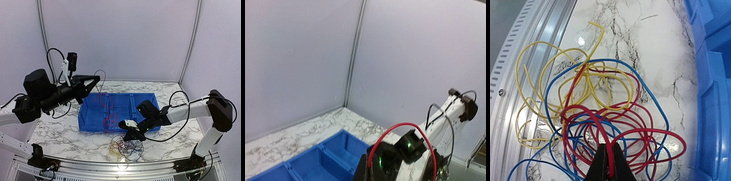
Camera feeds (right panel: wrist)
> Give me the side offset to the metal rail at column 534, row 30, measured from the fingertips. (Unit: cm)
12.4 cm to the left, roughly.
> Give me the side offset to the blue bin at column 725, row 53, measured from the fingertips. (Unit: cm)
10.2 cm to the right, roughly.
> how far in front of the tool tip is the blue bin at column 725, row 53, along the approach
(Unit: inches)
1.7 in forward.
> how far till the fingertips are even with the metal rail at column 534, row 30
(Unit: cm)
18.4 cm more.
